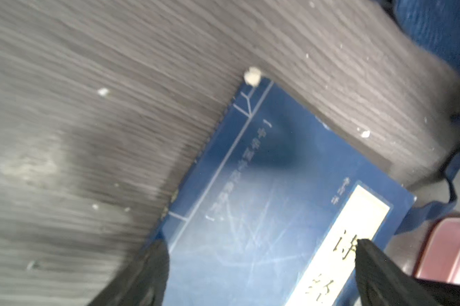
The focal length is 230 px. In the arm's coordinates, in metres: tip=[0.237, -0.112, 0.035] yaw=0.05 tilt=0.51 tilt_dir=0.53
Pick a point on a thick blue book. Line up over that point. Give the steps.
Thick blue book: at (279, 199)
Going straight down, the gripper lands at: (238, 229)
Offset right in the picture ≈ 0.022 m
Offset up in the picture ≈ 0.010 m
Picture right, in the arm's axes = (cos(yaw), sin(yaw)) = (cos(0.05), sin(0.05)) = (0.999, 0.050)
Picture up, in the arm's axes = (-sin(yaw), cos(yaw)) = (-0.050, 0.999)
Move = offset right * picture right + offset up * picture up = 0.022 * (0.999, 0.050) + 0.010 * (-0.050, 0.999) = (0.021, 0.011) m
Goal = tip + move = (0.237, -0.112) + (0.021, 0.011) = (0.258, -0.101) m
Distance to move = sqrt(0.021^2 + 0.011^2) = 0.024 m
Lined up already (within 0.02 m)? 0.024 >= 0.02, so no
